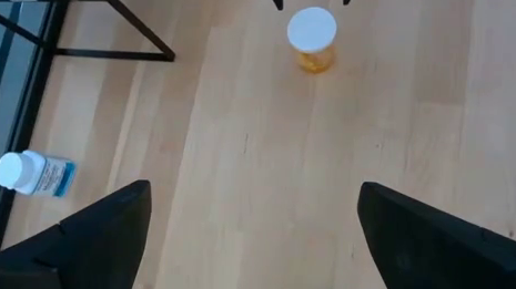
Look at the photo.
> How far is the white cap @ <313, 22> from the end of the gripper fingers (mm)?
~277 millimetres
> How far is the white bottle @ <34, 174> from the end of the gripper fingers (mm)?
~383 millimetres
